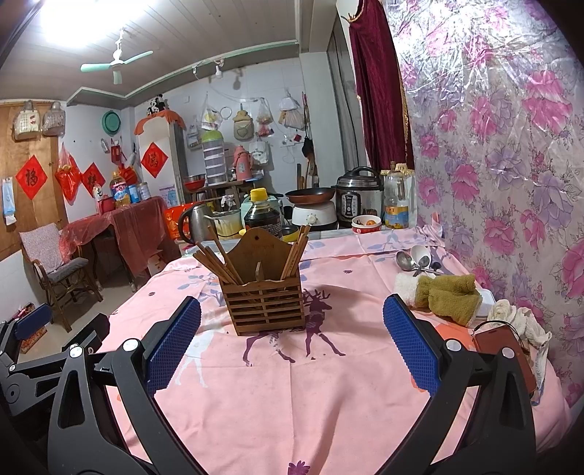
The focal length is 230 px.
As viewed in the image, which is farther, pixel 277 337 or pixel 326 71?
pixel 326 71

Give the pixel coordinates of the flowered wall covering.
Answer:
[511, 145]

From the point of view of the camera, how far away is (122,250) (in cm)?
144.3

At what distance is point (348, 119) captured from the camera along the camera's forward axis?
2181mm

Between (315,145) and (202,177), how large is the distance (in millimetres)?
1264

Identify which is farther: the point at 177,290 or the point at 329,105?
the point at 329,105

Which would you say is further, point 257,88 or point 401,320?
point 257,88

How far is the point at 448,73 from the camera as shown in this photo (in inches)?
14.45

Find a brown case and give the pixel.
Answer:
[496,339]

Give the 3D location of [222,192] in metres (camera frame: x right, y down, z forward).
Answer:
(-0.764, -0.451, 2.361)

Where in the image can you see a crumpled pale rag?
(522, 318)

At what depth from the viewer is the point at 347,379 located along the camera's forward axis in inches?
10.78

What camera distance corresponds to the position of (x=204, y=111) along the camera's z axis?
2365mm

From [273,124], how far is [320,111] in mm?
567

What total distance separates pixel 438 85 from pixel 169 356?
0.752 meters

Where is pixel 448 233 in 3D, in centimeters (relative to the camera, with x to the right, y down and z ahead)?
(50.2, -0.2, 60.0)

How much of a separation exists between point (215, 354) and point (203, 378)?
0.201ft

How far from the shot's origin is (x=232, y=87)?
2.268 meters

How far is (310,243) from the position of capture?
80.8 centimetres

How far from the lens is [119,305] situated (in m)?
1.451
